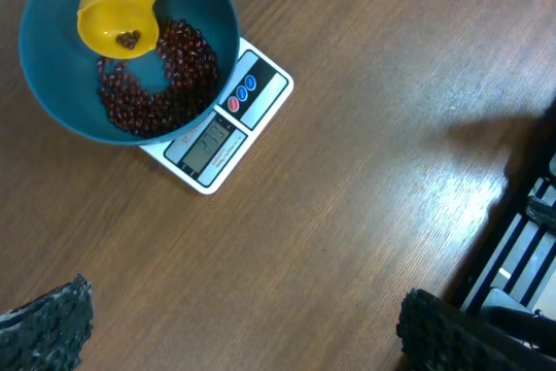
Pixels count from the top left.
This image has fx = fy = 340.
Homework: in the wrist camera image, how far above or below the gripper axis is the yellow scoop? Roughly is fine. Say it as you would aloud. seventy-seven millimetres up
Homework: in the wrist camera image, how far above or below the gripper axis is the bowl at <58, 60>? Roughly is fine. Say it as you would aloud. forty-four millimetres up
Need the left-right offset of the yellow scoop wrt the fingertips. Roughly is fine. Say it as you would aloud. one hundred twenty-five millimetres left
Check the distance from my fingertips to the scale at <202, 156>. Roughly is fine. Say it as you would aloud. two hundred forty-six millimetres
Do I correct left or right to get aligned with the bowl at <58, 60>? left
In gripper-forward terms, how far away is the bowl at <58, 60> from the tips? Roughly is fine. Say it as you would aloud. two hundred thirty-four millimetres
